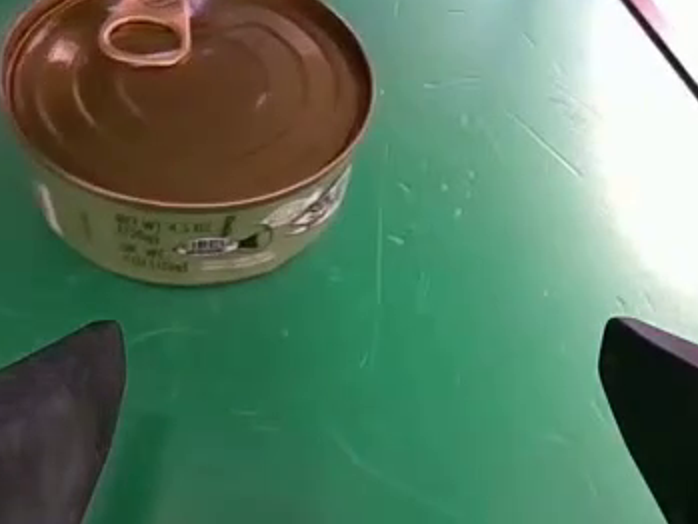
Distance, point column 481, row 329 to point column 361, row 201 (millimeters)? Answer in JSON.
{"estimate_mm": 48}

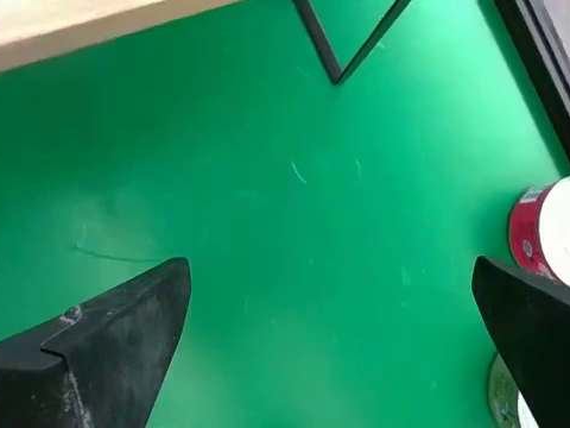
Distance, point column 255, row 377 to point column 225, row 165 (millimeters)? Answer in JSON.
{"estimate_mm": 143}

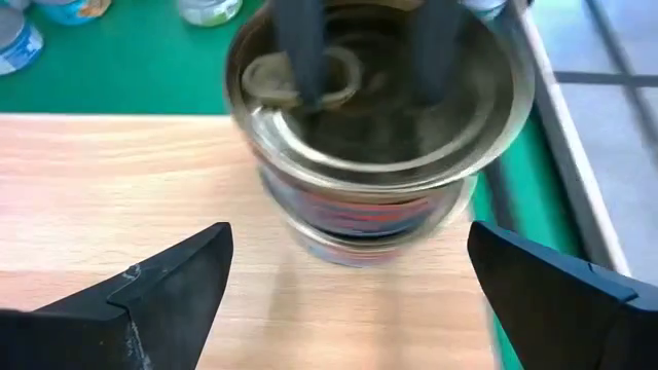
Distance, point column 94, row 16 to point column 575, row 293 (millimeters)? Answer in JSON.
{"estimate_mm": 571}

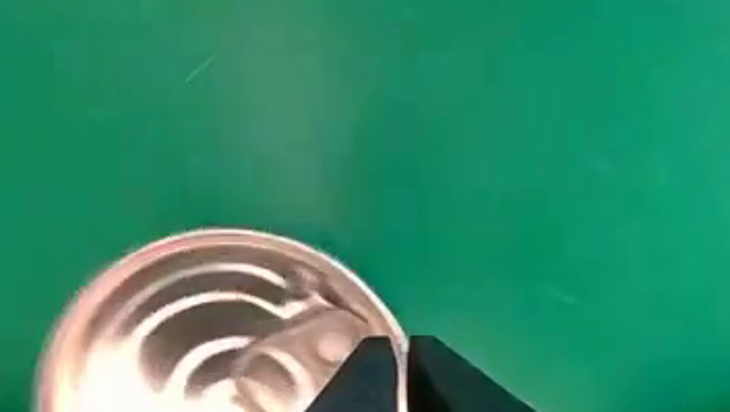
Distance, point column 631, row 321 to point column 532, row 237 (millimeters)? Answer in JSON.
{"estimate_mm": 36}

